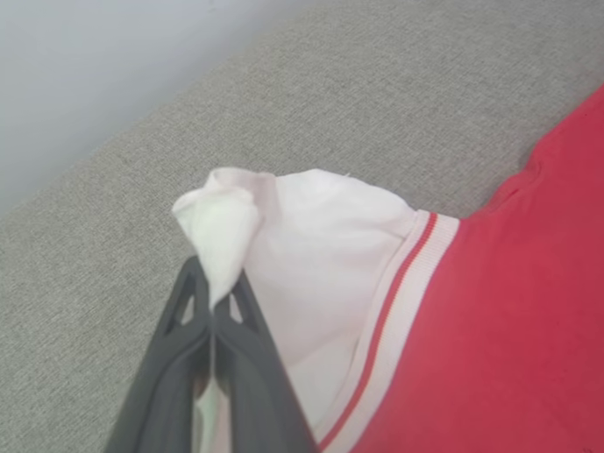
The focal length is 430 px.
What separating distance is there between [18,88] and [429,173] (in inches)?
12.56

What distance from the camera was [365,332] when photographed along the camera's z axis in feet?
0.620

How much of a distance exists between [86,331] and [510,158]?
23.3cm

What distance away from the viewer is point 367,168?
24.0cm

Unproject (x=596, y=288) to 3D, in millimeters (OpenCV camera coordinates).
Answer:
(125, 27, 202)

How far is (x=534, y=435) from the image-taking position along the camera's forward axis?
17.2cm

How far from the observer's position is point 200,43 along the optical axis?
40.9 centimetres

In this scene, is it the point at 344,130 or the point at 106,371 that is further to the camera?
the point at 344,130

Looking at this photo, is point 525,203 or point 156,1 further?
point 156,1

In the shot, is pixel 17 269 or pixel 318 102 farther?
pixel 318 102

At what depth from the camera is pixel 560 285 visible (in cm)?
20.3

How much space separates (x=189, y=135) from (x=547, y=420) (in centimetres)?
22.9

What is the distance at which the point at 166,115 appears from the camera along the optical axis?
278mm

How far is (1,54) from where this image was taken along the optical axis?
295mm

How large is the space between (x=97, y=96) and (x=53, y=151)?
67mm

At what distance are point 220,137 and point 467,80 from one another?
0.497ft

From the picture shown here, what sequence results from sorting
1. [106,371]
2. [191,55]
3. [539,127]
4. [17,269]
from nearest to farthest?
[106,371] → [17,269] → [539,127] → [191,55]

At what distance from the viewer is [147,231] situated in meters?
0.224

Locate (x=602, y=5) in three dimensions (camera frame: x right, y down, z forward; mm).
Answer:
(197, -146, 311)

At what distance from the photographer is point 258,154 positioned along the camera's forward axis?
0.250 m

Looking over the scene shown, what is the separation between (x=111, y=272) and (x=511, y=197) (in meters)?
0.202

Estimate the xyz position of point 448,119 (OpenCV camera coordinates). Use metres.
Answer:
(0.081, -0.060, 0.257)

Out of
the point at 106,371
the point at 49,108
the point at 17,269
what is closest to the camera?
the point at 106,371
